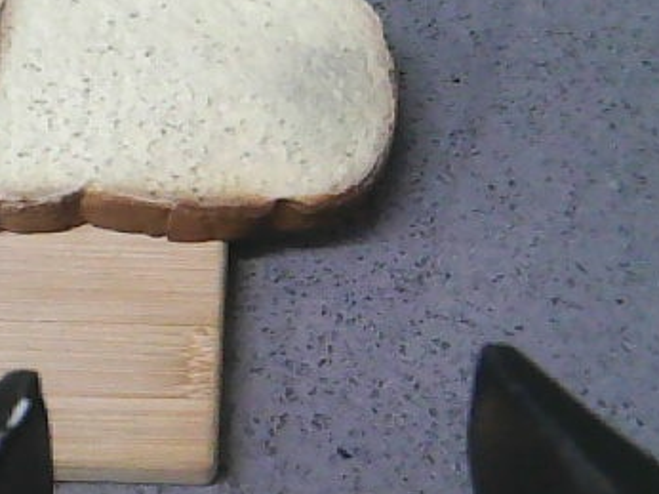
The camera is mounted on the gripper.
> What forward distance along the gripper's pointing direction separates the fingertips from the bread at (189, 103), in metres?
approximately 0.198 m
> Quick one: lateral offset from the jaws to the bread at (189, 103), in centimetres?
2.4 cm left
